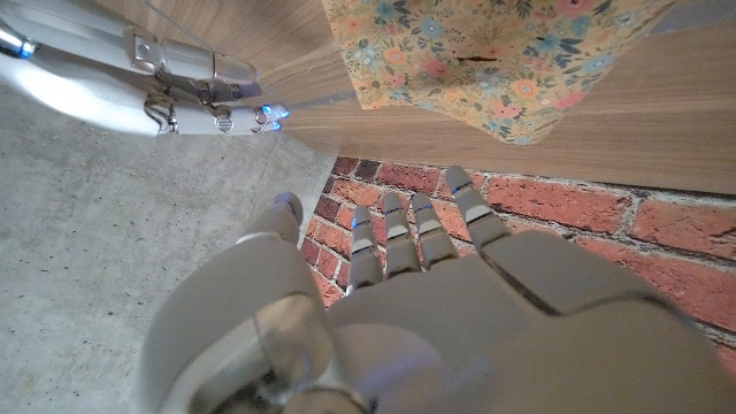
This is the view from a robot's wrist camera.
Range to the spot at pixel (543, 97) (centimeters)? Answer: 21.8
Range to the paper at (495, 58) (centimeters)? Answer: 20.5
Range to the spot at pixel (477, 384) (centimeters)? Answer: 5.0
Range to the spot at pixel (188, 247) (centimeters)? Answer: 70.7
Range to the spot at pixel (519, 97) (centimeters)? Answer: 23.1
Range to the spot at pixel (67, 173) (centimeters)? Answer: 54.2
